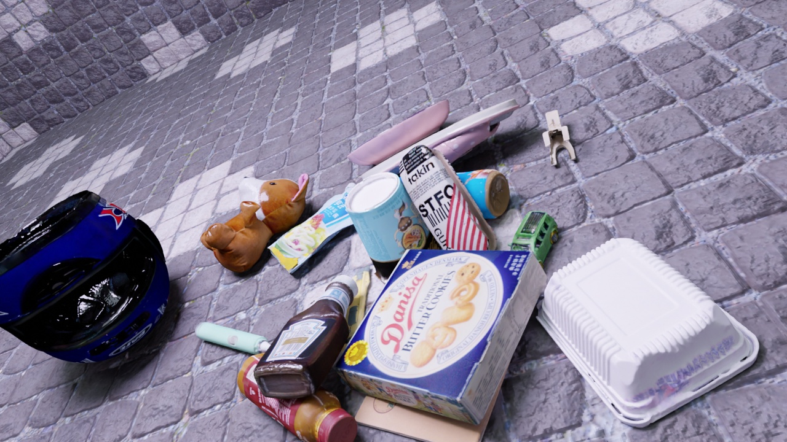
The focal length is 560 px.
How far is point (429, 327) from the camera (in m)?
0.583
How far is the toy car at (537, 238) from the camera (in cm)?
66.6
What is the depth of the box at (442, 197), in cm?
70.5
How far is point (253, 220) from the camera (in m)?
0.887
